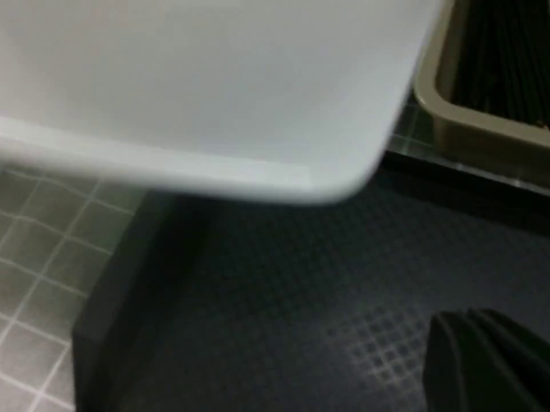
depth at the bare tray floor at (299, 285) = 40.2cm
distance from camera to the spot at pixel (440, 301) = 39.3cm
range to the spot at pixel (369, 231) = 42.1cm
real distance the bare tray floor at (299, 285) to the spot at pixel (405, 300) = 8.1cm
